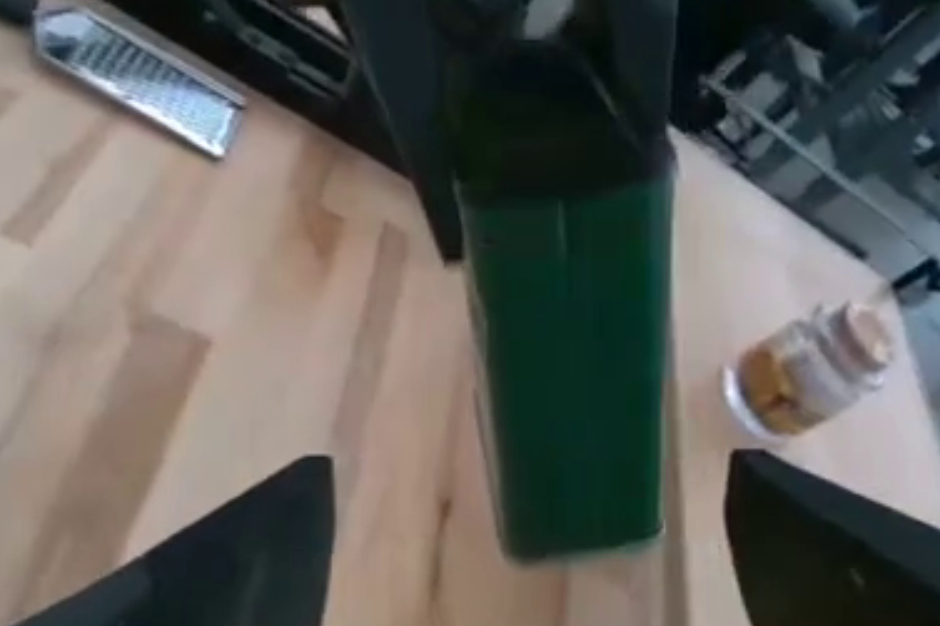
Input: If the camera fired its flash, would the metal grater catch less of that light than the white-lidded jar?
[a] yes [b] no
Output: [a] yes
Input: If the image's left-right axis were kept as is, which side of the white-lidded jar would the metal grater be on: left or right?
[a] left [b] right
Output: [a] left
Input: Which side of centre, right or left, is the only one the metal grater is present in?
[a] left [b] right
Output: [a] left
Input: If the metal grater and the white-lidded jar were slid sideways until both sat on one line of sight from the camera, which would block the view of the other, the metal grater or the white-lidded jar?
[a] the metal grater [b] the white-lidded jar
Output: [b] the white-lidded jar
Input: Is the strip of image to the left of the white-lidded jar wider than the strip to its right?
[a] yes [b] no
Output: [a] yes
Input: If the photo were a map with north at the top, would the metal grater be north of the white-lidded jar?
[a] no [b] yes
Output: [b] yes
